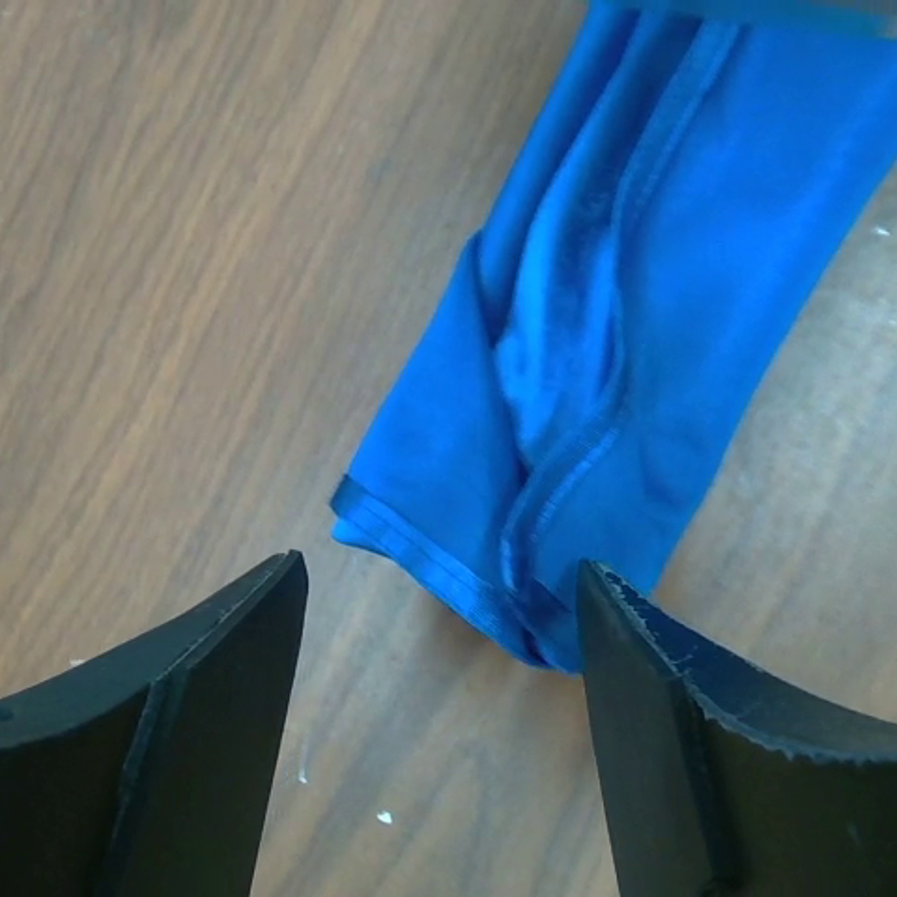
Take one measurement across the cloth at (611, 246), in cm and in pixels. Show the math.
Real size ≈ 7.8 cm
Edge pixels: (506, 184), (776, 344)
Size in pixels = √((776 − 506)² + (344 − 184)²) = 314 px
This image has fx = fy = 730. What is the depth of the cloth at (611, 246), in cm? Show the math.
Depth = focal length × real size / size in pixels = 730 × 7.8 / 314 = 18.1 cm
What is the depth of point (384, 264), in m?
0.202
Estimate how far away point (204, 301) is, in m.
0.211
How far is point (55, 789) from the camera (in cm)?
5.8
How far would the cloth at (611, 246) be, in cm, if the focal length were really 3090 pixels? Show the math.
Depth = focal length × real size / size in pixels = 3090 × 7.8 / 314 = 76.8 cm
